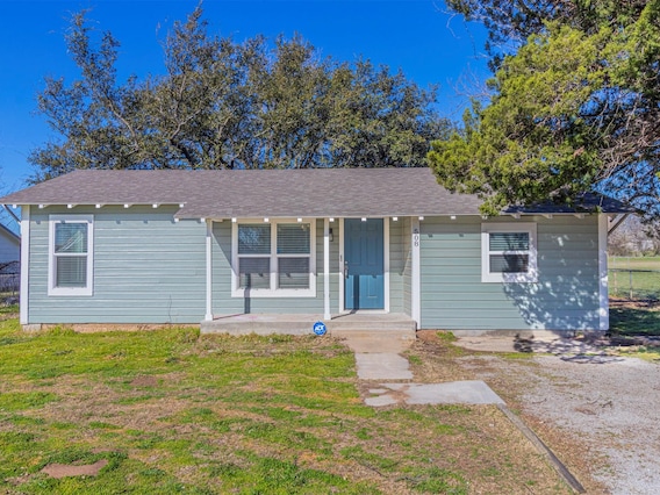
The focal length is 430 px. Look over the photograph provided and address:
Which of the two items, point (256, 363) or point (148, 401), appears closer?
point (148, 401)

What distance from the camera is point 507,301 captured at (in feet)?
28.1

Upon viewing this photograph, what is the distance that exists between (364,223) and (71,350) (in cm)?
605

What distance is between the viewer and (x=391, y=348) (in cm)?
753

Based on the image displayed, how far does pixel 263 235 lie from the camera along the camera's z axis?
9108mm

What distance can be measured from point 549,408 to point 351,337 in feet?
12.8

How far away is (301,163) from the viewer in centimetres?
1915

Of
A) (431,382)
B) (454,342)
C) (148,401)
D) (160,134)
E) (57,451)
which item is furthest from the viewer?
(160,134)

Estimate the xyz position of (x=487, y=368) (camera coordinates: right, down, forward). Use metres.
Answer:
(2.28, 1.76, 6.35)

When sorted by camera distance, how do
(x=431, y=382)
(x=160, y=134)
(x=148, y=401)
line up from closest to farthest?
(x=148, y=401) → (x=431, y=382) → (x=160, y=134)

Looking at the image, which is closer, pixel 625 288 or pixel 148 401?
pixel 148 401

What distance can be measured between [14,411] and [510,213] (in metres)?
7.98

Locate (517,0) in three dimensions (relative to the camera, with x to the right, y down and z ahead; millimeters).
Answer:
(3107, -4098, 7285)

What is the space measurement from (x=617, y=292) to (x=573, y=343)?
11.0 metres

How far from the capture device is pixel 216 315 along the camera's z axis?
350 inches

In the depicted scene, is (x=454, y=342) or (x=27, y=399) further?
(x=454, y=342)

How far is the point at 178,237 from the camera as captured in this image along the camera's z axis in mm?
9024

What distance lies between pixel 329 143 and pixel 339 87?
2394 millimetres

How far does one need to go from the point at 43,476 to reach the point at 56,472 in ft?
0.27

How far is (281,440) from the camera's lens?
3.68 meters

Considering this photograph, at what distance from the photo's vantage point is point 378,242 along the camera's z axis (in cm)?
937

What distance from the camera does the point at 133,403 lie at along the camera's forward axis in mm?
4632

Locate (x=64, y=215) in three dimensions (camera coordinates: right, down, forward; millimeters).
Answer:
(-5590, -672, 8870)
